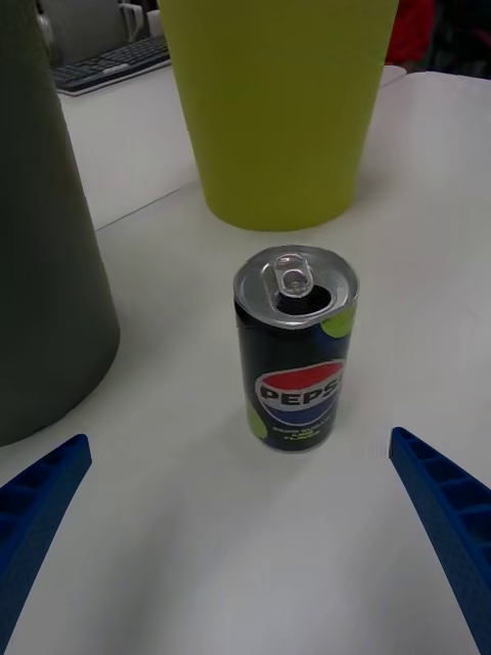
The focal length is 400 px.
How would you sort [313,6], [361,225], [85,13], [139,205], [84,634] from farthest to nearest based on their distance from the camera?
1. [85,13]
2. [139,205]
3. [361,225]
4. [313,6]
5. [84,634]

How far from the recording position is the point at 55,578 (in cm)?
19.4

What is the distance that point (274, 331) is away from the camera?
15.9cm

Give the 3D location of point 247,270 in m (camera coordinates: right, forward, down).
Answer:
(0.001, 0.177, -0.026)

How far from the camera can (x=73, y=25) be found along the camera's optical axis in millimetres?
2270

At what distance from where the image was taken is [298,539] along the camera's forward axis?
198 mm

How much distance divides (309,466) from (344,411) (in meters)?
0.042

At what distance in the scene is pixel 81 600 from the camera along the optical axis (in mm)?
187

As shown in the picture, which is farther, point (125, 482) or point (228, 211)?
point (228, 211)

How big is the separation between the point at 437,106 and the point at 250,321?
581 millimetres

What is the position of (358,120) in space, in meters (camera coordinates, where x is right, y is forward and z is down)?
(0.095, 0.330, -0.173)

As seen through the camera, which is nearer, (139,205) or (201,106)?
(201,106)

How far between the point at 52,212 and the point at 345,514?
20.9 centimetres

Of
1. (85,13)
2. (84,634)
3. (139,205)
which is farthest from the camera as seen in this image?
(85,13)

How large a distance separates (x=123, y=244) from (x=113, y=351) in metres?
0.145

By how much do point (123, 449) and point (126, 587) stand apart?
73mm

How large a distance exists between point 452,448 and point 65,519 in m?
0.215

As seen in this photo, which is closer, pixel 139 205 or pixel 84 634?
pixel 84 634

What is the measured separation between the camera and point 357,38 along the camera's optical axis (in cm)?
27.5

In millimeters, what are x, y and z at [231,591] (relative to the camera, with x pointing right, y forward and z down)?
(-6, 185, 122)

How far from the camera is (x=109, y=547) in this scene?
0.202 meters

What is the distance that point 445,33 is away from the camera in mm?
1854

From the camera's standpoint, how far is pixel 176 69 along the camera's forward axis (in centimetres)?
32.2
